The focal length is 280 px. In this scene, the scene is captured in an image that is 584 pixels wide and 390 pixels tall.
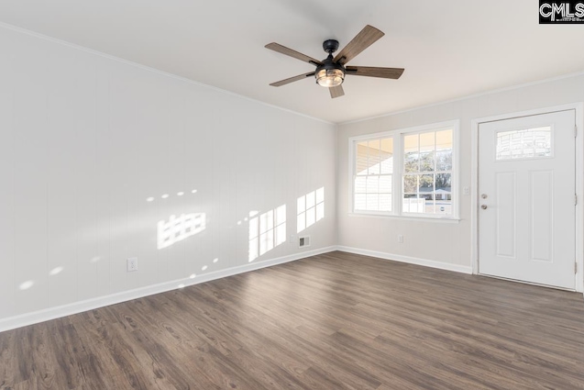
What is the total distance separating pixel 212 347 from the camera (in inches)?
84.1

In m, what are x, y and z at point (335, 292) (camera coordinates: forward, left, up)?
(3.34, -0.51, -1.14)

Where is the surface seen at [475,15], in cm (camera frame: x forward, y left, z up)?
(227, -146, 144)

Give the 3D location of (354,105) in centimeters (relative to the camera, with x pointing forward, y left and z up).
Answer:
(457, -100, 143)

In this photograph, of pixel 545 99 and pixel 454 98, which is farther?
pixel 454 98

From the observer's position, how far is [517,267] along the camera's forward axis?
3.75m

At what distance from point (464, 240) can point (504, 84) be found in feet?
7.15

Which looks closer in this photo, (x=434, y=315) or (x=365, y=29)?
(x=365, y=29)

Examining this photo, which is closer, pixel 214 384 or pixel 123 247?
pixel 214 384

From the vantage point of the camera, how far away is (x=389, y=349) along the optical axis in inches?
83.3

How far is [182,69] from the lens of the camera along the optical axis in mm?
3262

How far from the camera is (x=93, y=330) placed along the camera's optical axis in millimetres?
2392

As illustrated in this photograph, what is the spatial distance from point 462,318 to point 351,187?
3.24 m

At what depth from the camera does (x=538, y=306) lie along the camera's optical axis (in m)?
2.93

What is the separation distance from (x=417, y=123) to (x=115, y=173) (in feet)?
14.4

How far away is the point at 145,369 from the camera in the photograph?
74.1 inches

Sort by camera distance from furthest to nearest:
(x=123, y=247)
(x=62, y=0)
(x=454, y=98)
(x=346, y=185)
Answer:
(x=346, y=185) > (x=454, y=98) > (x=123, y=247) > (x=62, y=0)

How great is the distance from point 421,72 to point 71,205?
3971 mm

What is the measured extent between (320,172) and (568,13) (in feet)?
12.3

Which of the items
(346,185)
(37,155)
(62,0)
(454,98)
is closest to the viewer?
(62,0)

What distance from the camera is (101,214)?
114 inches

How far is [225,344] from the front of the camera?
2.17 meters

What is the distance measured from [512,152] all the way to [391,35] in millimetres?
2578
